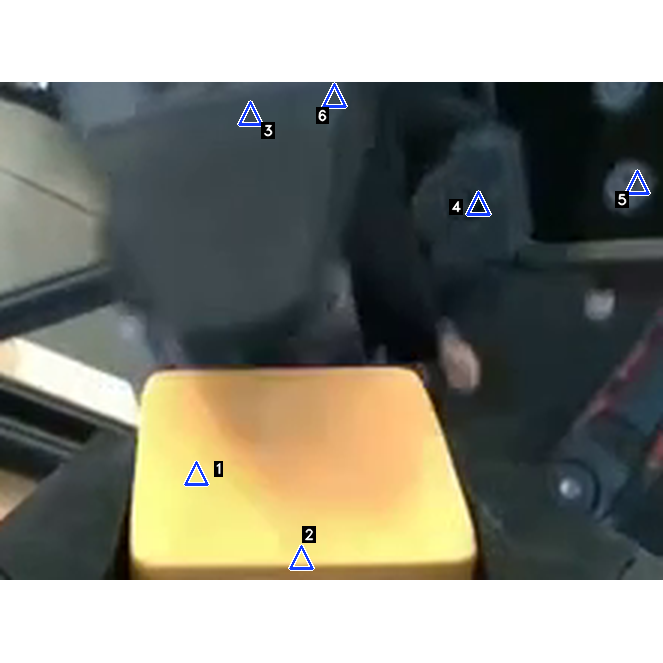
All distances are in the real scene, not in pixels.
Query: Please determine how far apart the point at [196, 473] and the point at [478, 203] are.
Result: 0.099m.
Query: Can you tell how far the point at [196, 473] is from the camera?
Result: 0.088m.
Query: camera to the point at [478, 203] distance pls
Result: 0.173m.
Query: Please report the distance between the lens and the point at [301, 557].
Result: 0.081m.
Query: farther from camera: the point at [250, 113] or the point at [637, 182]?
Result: The point at [637, 182].
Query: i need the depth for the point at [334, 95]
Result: 0.102m.
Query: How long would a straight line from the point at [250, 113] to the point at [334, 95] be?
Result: 0.009m.
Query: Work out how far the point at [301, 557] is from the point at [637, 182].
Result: 0.120m.
